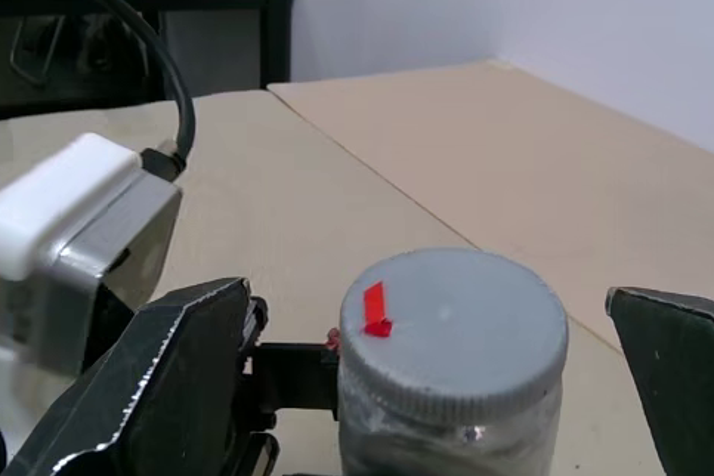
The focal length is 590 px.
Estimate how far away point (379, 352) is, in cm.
11.5
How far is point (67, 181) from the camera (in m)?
0.122
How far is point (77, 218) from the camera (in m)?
0.120
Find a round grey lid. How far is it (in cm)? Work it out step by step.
Position in the image: (472, 352)
Opposite edges: (342, 336), (566, 336)
Size in pixels = 566 - 342 = 224 px
Actual size ≈ 4.6 cm
Depth = focal length · actual size / size in pixels = 590 · 4.6 / 224 = 12.1 cm
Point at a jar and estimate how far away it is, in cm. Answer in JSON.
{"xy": [453, 386], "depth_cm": 10.9}
